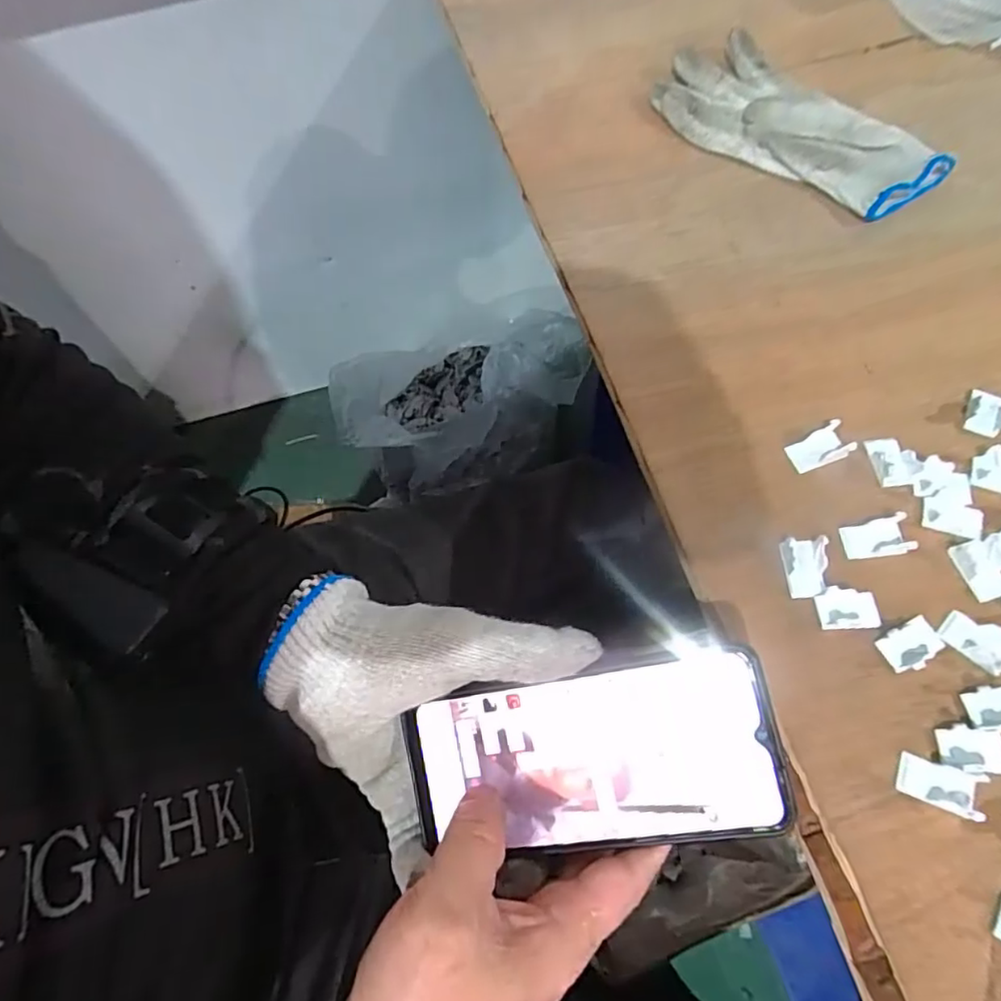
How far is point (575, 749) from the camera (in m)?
0.269
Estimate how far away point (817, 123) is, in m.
0.450
